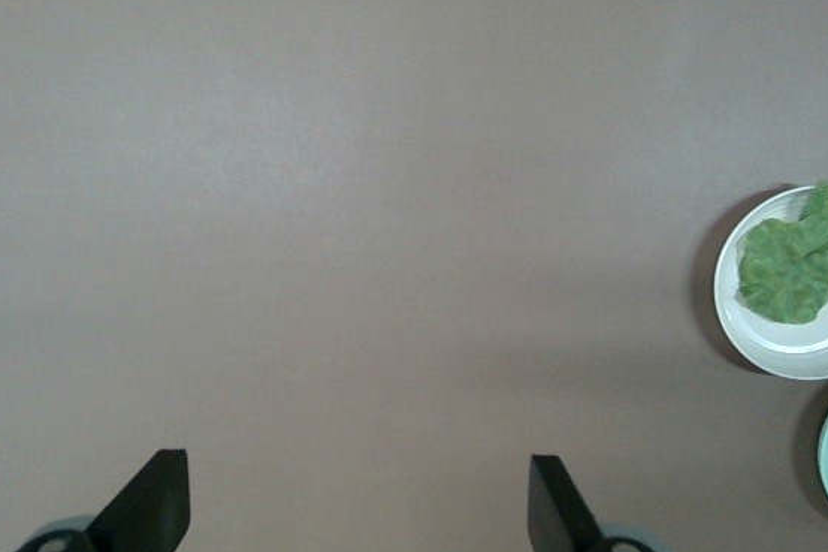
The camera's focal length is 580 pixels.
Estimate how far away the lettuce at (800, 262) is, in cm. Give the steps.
Physical size ~ 10.6 cm
Edge pixels: (770, 218), (827, 302)
Size in the image = sqrt((827 - 770)**2 + (302 - 218)**2) = 102 px
Distance from the camera = focal length * physical size / size in the image = 580 * 10.6 / 102 = 60.3 cm
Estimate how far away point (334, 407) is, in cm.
64.1
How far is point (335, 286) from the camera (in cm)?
62.7
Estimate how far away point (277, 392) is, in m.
0.642
